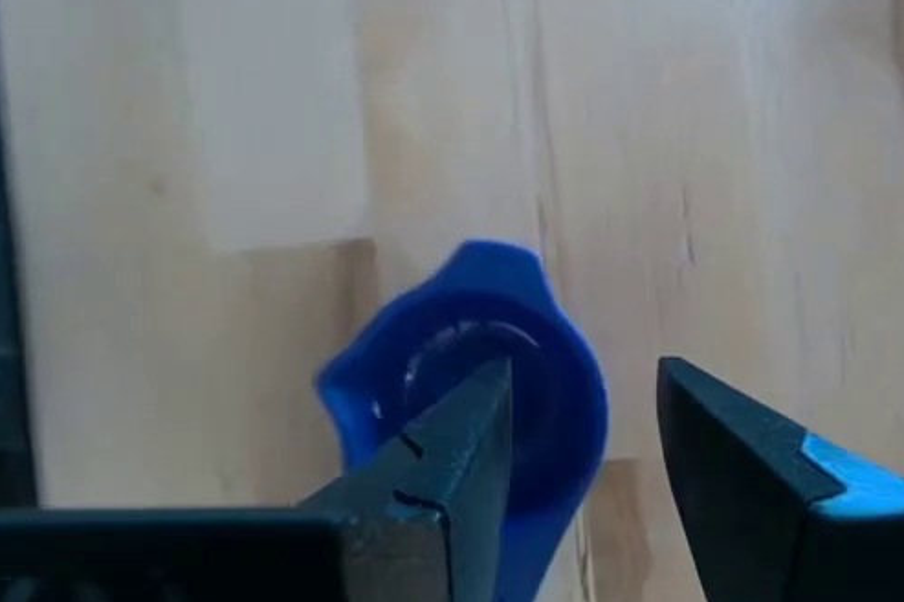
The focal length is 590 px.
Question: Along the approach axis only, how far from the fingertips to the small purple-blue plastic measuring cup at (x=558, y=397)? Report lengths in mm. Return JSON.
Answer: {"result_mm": 8}

